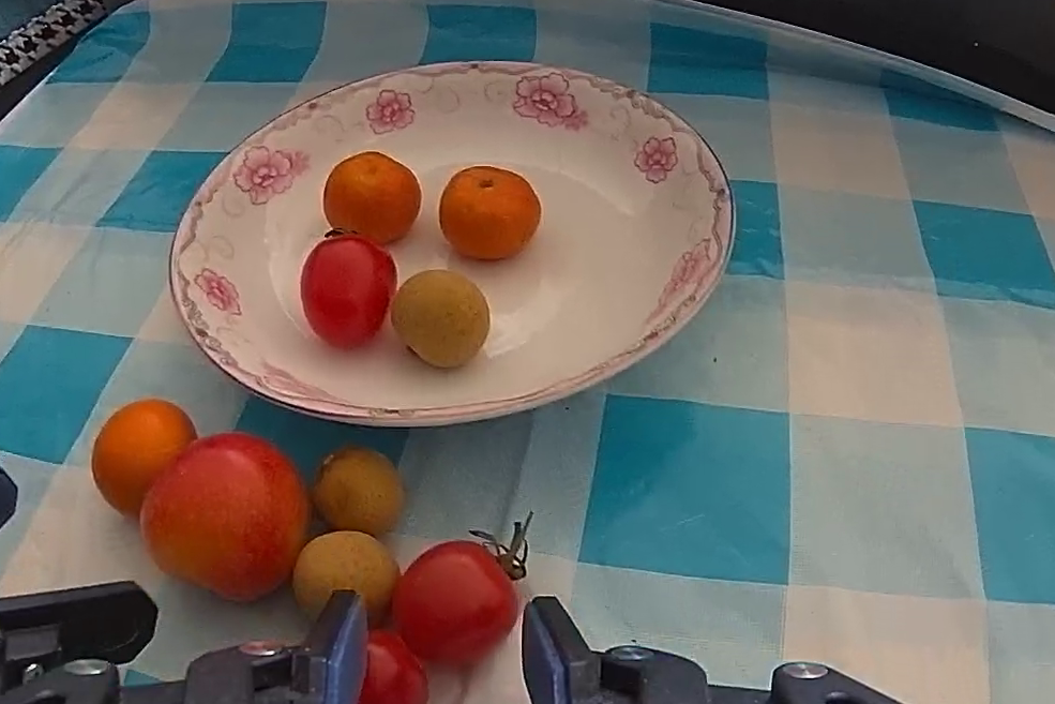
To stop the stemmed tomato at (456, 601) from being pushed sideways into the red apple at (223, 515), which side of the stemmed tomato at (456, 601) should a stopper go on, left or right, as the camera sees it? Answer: left
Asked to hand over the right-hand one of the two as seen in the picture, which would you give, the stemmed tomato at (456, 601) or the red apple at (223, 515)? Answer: the stemmed tomato
